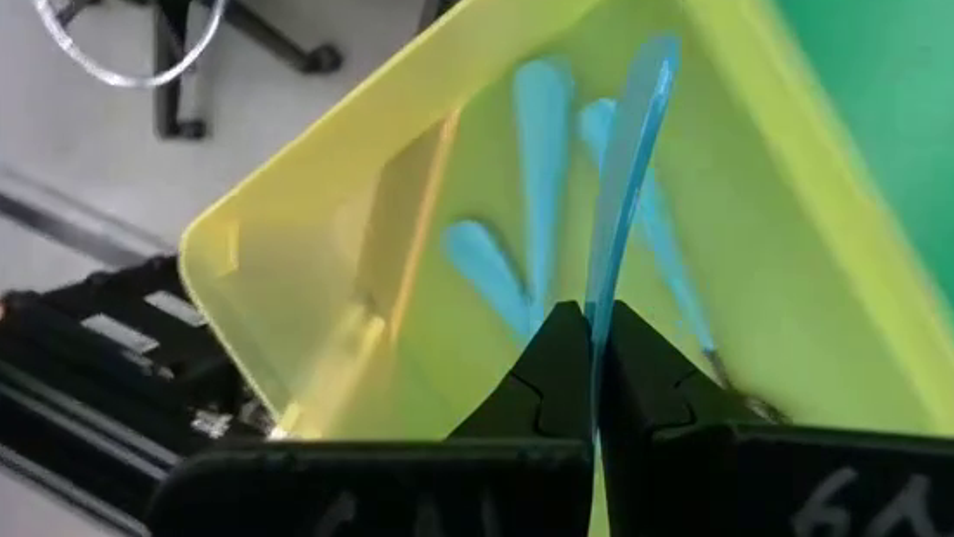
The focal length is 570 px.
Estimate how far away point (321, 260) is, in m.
0.244
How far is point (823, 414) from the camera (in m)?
0.206
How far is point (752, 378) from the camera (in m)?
0.210
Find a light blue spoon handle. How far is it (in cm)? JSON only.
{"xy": [471, 248], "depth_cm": 22.9}
